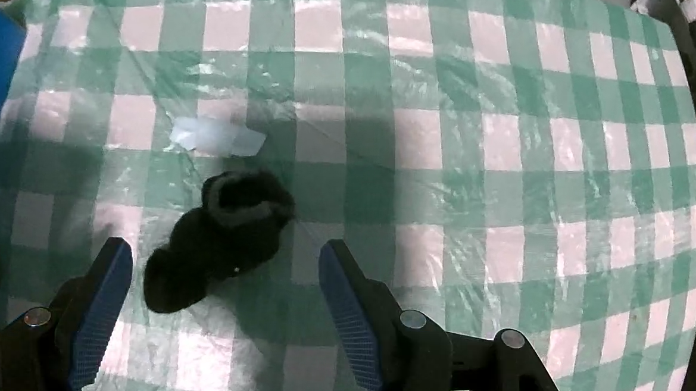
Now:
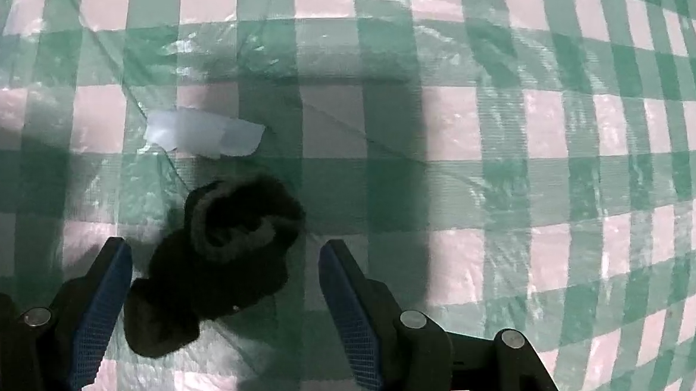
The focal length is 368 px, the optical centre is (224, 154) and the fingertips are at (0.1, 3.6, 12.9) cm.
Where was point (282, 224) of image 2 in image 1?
[277, 208]
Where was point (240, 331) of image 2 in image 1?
[237, 298]
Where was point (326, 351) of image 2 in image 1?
[310, 319]
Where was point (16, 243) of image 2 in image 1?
[52, 221]
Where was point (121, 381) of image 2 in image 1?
[133, 342]
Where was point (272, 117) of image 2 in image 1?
[272, 128]
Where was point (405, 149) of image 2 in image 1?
[377, 158]
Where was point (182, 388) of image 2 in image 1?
[185, 348]
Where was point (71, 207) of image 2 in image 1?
[103, 192]
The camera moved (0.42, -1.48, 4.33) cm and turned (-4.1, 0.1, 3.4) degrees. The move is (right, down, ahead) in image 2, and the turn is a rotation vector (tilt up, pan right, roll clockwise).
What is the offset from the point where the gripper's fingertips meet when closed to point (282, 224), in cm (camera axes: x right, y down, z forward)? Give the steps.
Match in image 1: (277, 208)
Lens distortion: small
Corrected for the turn = (277, 208) rotated by (4.1, -0.1, -3.4) degrees = (278, 178)
Parallax in y = 178 - 224 = -46 px
Pixels from centre = 178 - 154 = 24 px
Depth = (focal length · move down - pixels from centre · move ahead) / parallax = (368 · (-1.48) - 24 · 4.33) / (-46) = (-544.64 - 103.92) / (-46) = -648.56 / (-46) = 14.1 cm
Right of the camera = (x - centre x) · depth / focal length = (282 - 224) · 14.1 / 368 = 2.2 cm
Down from the camera = (y - centre y) · depth / focal length = (224 - 154) · 14.1 / 368 = 2.7 cm
From the fingertips = (right, down, depth) - fingertips = (2.2, 2.7, 14.1) - (0.1, 3.6, 12.9) = (2.1, -0.9, 1.2) cm
Between the fingers? maybe
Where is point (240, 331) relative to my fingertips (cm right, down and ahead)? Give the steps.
Match in image 1: (237, 298)
Lens distortion: too large to triangulate
Depth by eye ≈ 15.0 cm
Right of the camera ≈ 0.7 cm
Down from the camera ≈ 7.9 cm
From the fingertips = (right, down, depth) - fingertips = (0.7, 7.9, 15.0) - (0.1, 3.6, 12.9) = (0.6, 4.3, 2.1) cm
Between the fingers? no
